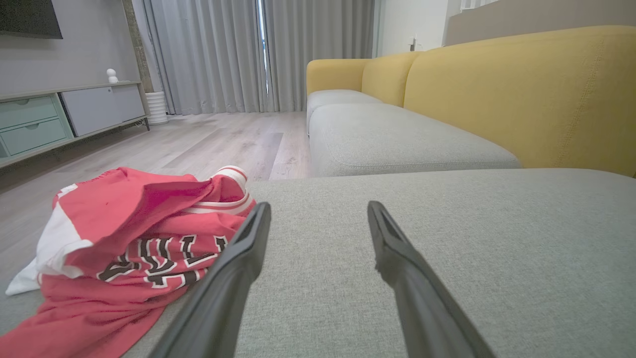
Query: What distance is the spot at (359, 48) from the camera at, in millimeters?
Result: It's roughly 3363 millimeters from the lens.
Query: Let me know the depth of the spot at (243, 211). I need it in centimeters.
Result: 29.7 centimeters.
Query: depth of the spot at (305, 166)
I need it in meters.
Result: That's 1.562 meters.
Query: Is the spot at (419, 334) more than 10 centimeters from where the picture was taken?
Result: no
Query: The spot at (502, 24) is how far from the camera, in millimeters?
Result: It's roughly 1151 millimeters from the lens.
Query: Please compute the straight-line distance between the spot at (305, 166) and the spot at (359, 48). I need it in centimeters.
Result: Approximately 264.9 centimeters.
